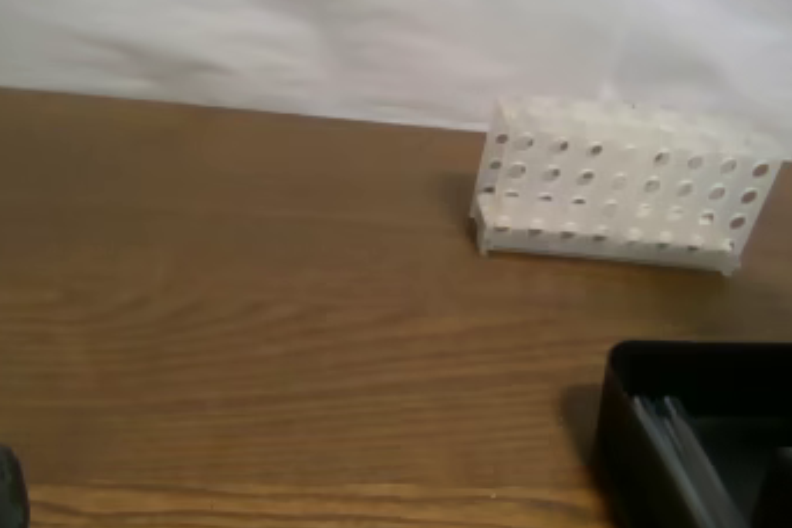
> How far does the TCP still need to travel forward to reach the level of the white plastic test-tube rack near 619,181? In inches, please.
Roughly 15.1 in
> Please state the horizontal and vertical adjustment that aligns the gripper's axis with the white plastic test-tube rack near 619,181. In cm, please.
Right 12.8 cm and down 12.4 cm
